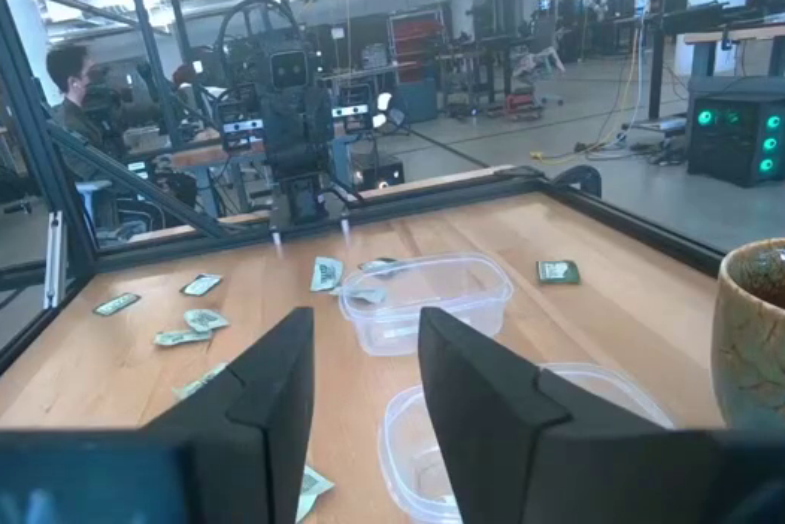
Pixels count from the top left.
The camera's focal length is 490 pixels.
How much further along its pointing direction must the tool tip go to reach the level of the brown mug? 9.6 cm
Which way to the brown mug from the tool tip, left or right? right
